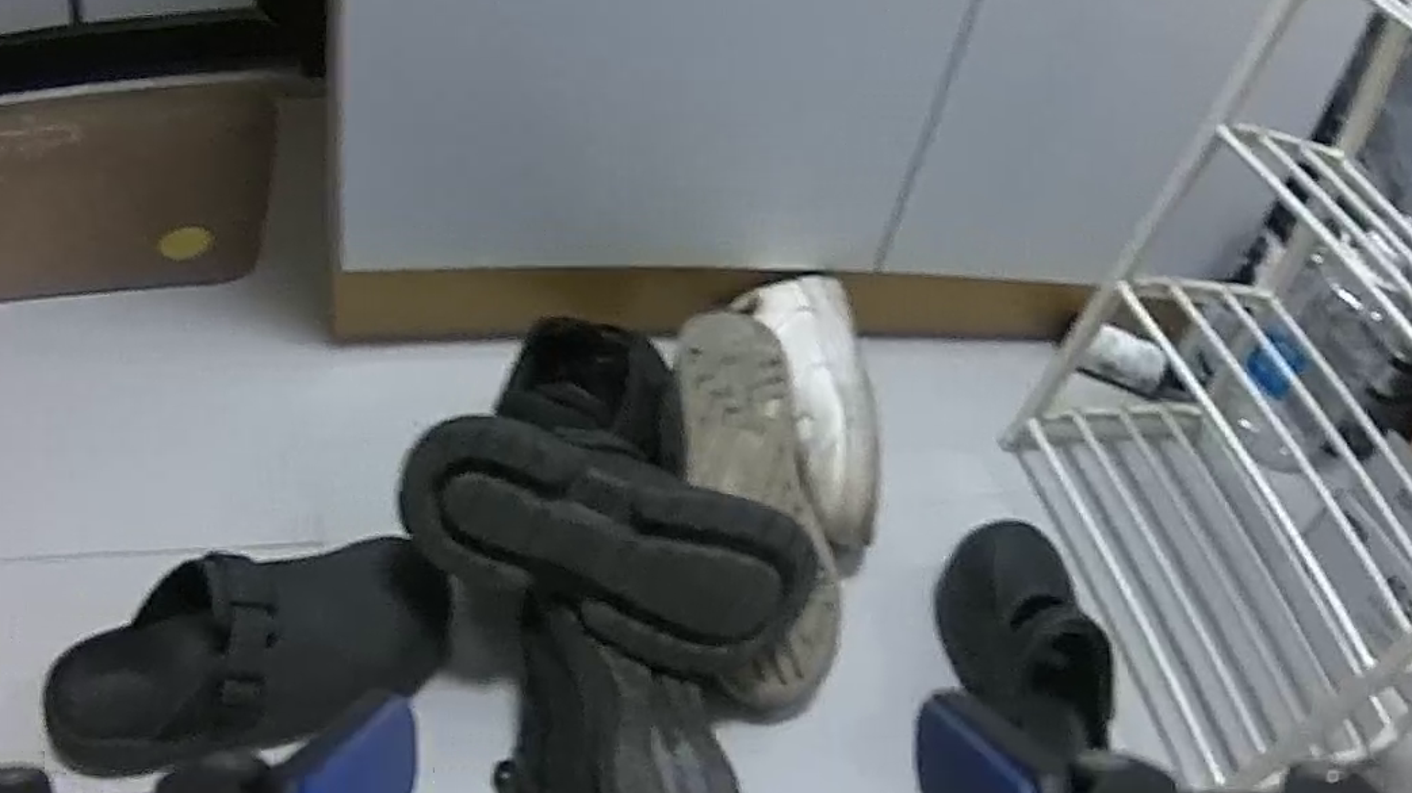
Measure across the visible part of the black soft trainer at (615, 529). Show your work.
True size ~ 21.9 cm
Endpoints: (499, 409), (744, 662)
Size in the image = sqrt((744 - 499)**2 + (662 - 409)**2) = 352 px
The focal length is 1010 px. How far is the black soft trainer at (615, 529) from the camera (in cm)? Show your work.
Distance from the camera = focal length * true size / size in the image = 1010 * 21.9 / 352 = 62.8 cm
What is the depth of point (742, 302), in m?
0.906
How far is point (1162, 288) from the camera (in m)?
0.828
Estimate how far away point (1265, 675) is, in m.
0.821
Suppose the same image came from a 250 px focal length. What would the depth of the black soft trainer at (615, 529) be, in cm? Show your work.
Distance from the camera = focal length * true size / size in the image = 250 * 21.9 / 352 = 15.6 cm
